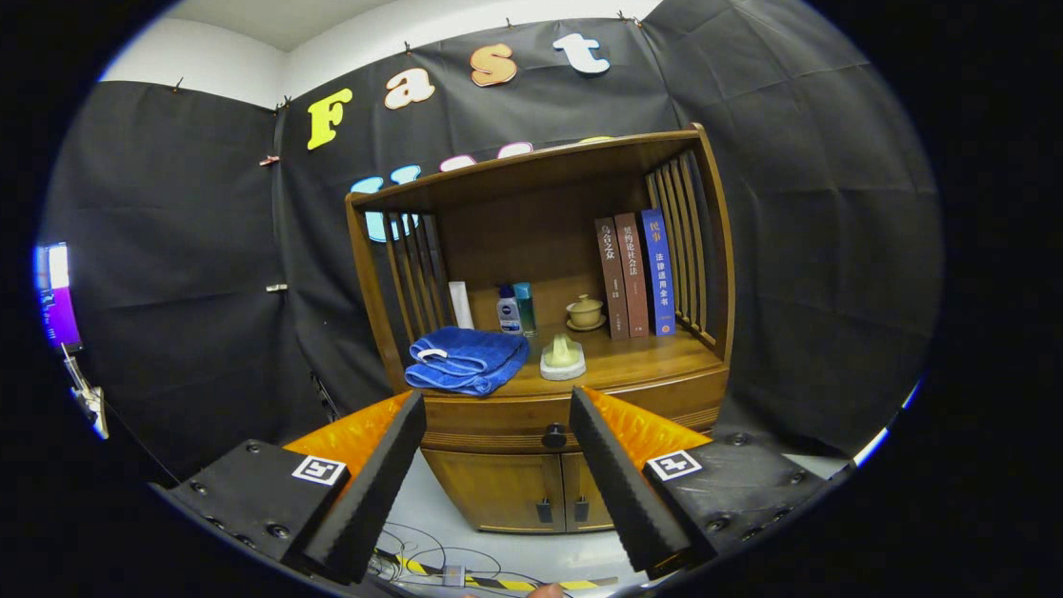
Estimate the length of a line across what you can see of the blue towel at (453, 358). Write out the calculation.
True size ≈ 19.2 cm
Endpoints: (410, 352), (518, 369)
Size in the image = sqrt((518 - 410)^2 + (369 - 352)^2) = 109 px
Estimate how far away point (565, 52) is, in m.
1.011
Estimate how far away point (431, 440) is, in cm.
47.0
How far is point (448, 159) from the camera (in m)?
1.107
